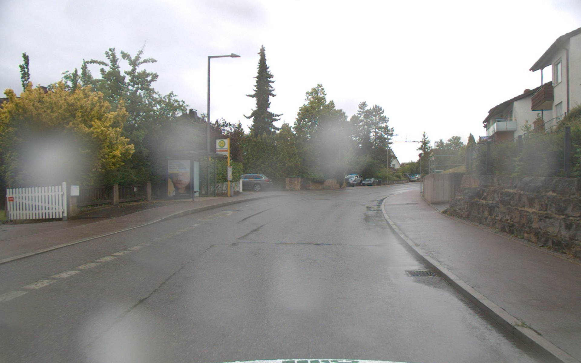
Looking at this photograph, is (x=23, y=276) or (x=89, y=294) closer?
(x=89, y=294)

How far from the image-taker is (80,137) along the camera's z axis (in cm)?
1604

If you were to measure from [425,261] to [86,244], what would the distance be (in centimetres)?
697

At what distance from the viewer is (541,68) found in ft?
120

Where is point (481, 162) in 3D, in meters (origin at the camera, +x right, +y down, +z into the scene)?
(6.09, -0.50, 15.97)

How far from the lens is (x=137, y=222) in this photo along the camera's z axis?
1492 centimetres

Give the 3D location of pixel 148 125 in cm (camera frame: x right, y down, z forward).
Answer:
(-640, -219, 2124)

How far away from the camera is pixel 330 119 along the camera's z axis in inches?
2190

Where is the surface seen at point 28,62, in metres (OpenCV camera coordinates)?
(-9.54, -3.96, 17.45)

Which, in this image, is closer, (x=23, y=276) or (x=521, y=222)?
(x=23, y=276)

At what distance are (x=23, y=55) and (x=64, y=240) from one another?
9734mm

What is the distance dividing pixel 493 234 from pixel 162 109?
15844 millimetres

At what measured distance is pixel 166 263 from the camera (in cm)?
856

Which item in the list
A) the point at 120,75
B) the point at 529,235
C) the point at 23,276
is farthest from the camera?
the point at 120,75

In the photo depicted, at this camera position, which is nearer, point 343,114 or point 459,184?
point 459,184

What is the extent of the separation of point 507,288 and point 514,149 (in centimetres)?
786

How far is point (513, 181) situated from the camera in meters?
12.5

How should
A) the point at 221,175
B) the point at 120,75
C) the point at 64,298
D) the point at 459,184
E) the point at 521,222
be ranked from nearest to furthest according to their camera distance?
the point at 64,298 → the point at 521,222 → the point at 459,184 → the point at 120,75 → the point at 221,175

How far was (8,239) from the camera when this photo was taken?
34.1ft

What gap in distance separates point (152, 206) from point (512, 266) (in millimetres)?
14319

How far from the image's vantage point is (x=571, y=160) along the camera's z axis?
10390mm

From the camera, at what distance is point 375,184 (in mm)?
77944

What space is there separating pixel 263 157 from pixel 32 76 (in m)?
31.8
